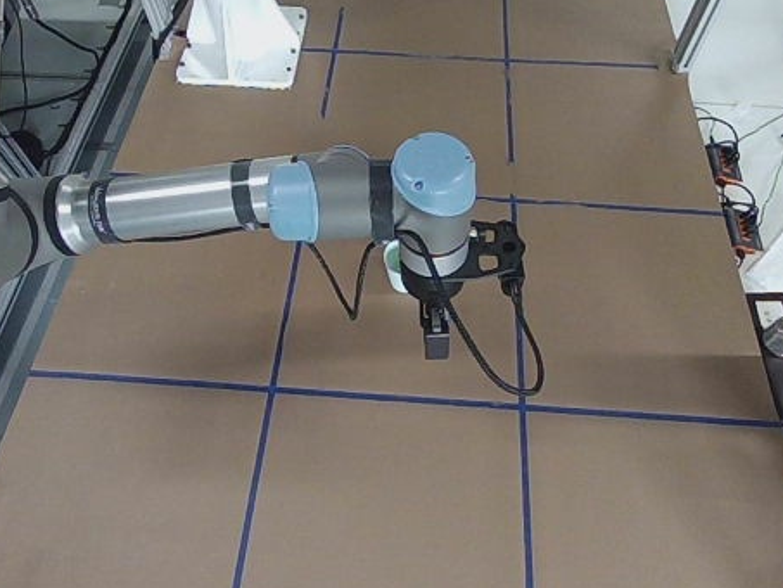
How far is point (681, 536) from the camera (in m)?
0.900
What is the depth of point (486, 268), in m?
0.681
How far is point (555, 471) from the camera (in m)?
0.951
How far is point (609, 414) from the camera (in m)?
1.002
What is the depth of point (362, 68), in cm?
144.6
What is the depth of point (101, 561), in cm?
88.4
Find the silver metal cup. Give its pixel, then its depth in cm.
(780, 334), 108.3 cm
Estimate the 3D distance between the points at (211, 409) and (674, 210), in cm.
91.0
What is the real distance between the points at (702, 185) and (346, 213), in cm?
93.8
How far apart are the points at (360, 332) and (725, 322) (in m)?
0.622
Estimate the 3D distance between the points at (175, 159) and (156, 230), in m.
0.605
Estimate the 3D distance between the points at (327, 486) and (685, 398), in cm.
57.5
